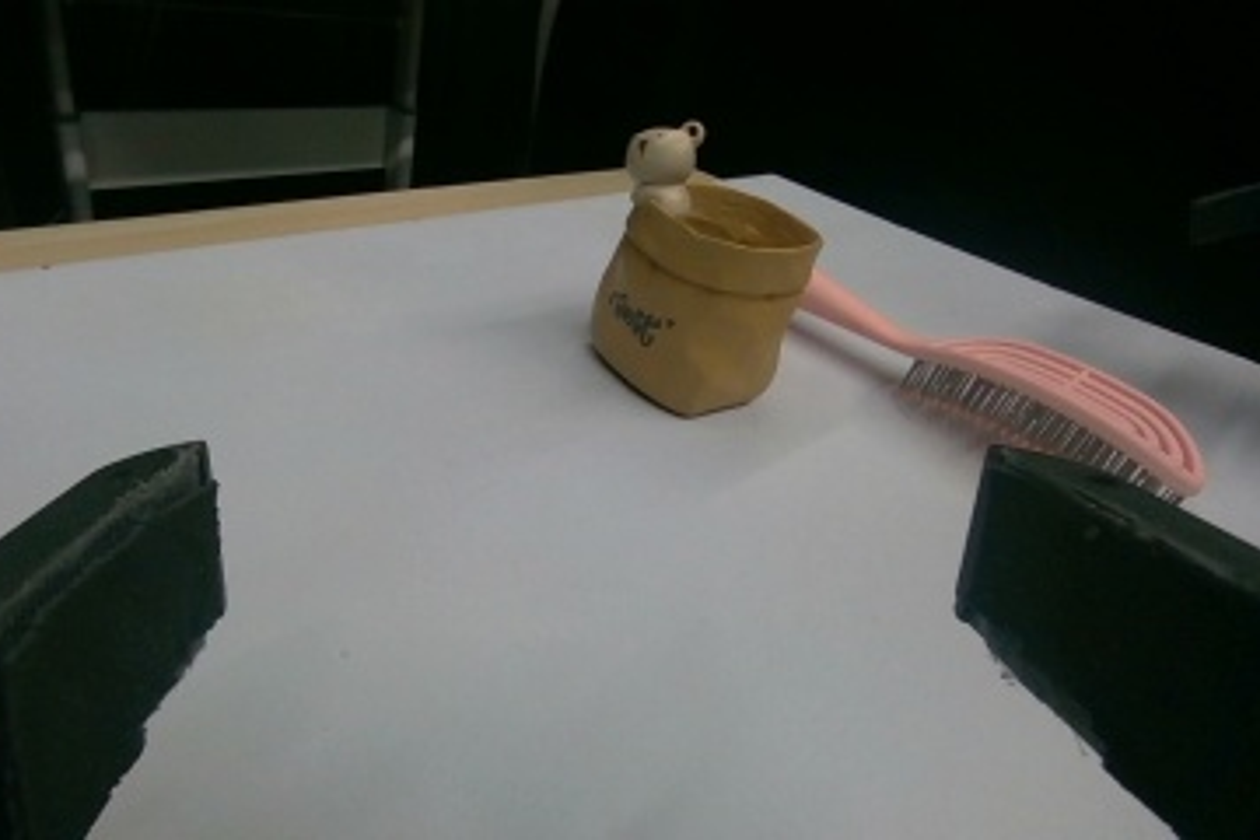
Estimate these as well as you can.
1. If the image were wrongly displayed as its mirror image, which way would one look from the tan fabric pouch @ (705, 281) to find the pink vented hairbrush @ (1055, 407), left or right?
left
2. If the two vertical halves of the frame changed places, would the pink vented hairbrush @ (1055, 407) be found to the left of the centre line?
yes
